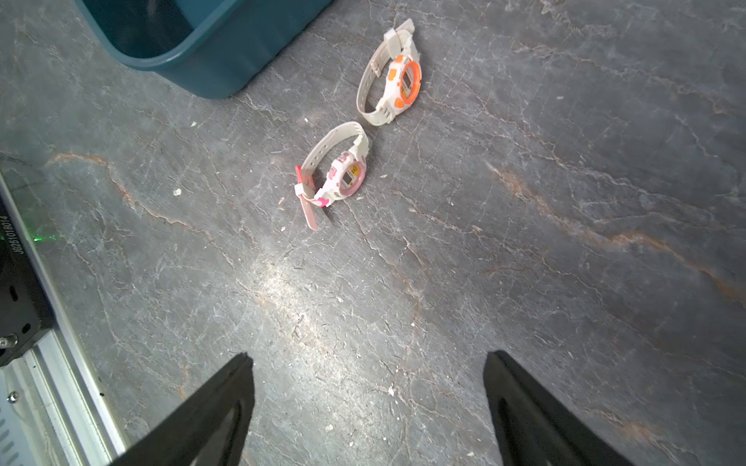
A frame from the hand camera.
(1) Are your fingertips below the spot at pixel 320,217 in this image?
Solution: yes
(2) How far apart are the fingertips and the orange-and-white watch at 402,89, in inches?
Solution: 6.6 in
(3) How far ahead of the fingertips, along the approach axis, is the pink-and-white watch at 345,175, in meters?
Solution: 0.118 m
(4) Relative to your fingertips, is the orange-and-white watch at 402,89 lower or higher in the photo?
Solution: higher
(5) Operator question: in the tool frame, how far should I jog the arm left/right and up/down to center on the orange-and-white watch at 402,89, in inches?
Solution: right by 0.9 in / up by 3.4 in
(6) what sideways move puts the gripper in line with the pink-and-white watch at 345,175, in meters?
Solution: left by 0.017 m
